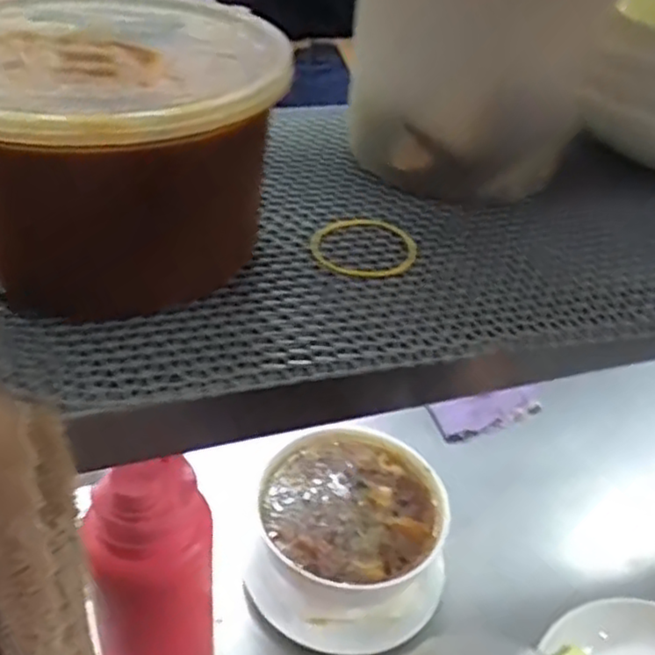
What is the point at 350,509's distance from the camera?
0.648m

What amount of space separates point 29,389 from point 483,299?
7.22 inches

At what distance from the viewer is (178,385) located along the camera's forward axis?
0.805 ft

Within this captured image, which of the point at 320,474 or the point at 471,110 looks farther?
the point at 320,474

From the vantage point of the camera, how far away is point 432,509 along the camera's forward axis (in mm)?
651

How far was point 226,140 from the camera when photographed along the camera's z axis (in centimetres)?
28.3

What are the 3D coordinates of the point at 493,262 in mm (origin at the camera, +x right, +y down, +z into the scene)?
(78, -30, 323)

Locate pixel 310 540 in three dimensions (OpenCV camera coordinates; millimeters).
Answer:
(-15, 190, 619)

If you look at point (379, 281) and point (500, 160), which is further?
point (500, 160)

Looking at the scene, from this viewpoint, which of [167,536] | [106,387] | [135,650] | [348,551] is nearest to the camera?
[106,387]

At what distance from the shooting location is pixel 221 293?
29.1 cm

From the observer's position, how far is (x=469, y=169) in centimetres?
36.2

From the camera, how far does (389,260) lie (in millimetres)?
321

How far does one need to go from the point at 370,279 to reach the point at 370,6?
0.153 metres

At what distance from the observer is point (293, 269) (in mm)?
310

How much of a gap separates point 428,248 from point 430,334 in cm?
6.6

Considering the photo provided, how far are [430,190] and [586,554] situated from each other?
3.043 feet

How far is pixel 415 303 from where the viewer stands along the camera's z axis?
0.294 m

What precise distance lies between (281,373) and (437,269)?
10.1 centimetres

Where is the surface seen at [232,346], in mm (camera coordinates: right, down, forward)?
(-36, 7, 264)

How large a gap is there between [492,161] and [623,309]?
0.371 feet

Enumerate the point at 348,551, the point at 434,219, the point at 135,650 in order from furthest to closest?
the point at 348,551 > the point at 135,650 > the point at 434,219

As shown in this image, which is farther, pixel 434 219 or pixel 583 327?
pixel 434 219
